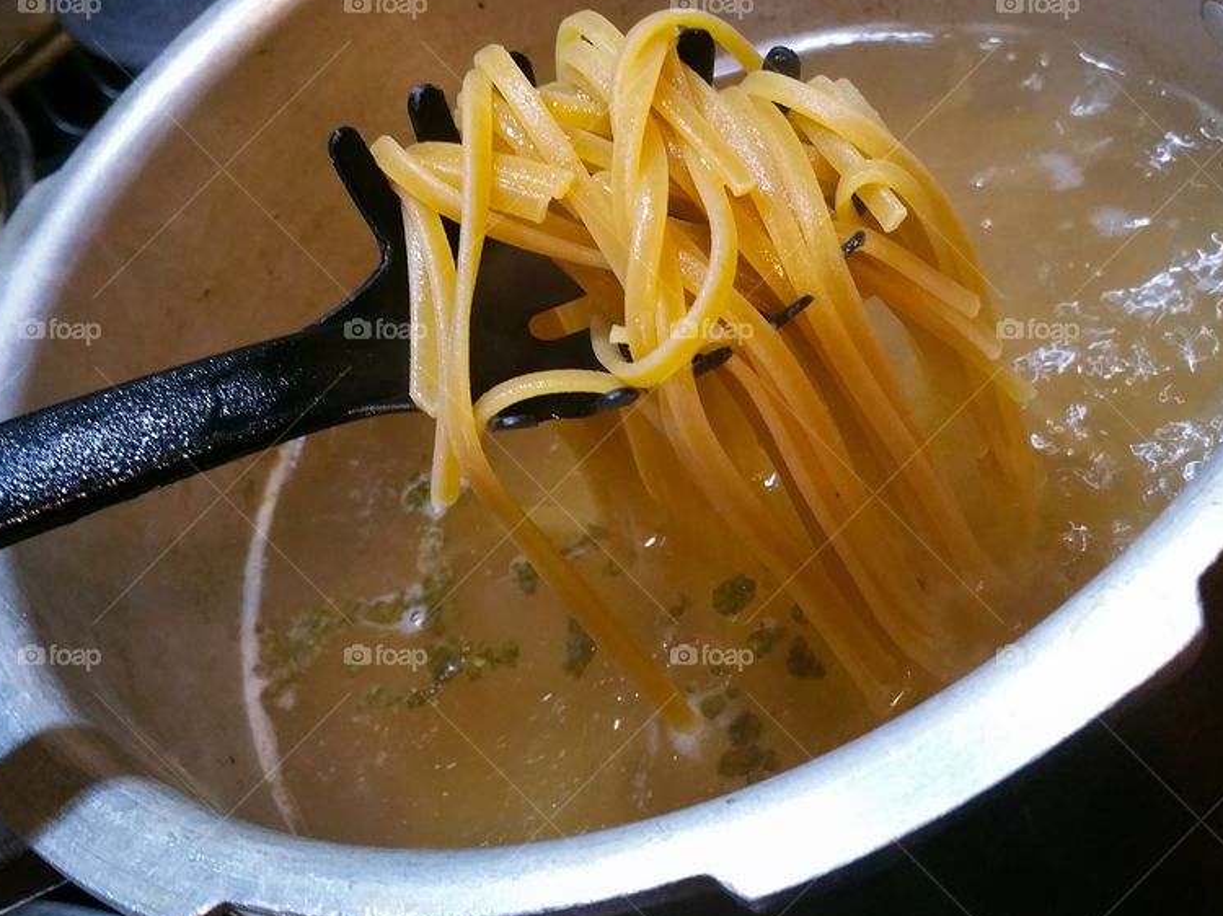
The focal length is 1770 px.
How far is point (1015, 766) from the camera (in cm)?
25.0
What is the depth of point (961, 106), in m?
0.444
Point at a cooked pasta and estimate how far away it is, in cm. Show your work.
Position in the image: (749, 284)
Edges: (475, 59), (974, 587)
Size in pixels = √((974 - 475)² + (587 - 59)²) = 726 px
Physical size ≈ 14.0 cm
Depth = focal length · physical size / size in pixels = 1770 · 14.0 / 726 = 34.1 cm
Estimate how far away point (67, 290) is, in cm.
38.7
